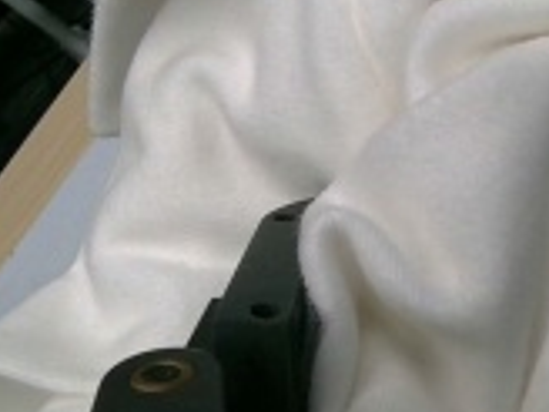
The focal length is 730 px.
Input: Depth estimate for point (333, 380), please. Answer in cm.
Output: 7.7 centimeters or so.
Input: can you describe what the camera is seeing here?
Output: a crumpled off-white fabric fills most of the view, with a dark gripper part reaching in from the bottom and partly tucked behind a fold. on the left there's a strip of light wood, a pale grey surface and a dark area in the corner.
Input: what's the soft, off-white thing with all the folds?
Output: it looks like a piece of thick, soft fabric that's bunched up.
Input: Give the depth of point (470, 370) relative to the camera. Answer in cm.
Output: Roughly 7.2 centimeters from the viewpoint.
Input: From the camera, how far is point (78, 192)? Answer in cm.
Output: About 39.2 centimeters.
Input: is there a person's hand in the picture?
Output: no, no hand in view.
Input: The cloth at (440, 149) or point (135, 262): which one is nearer the camera?
Output: Going with the cloth at (440, 149).
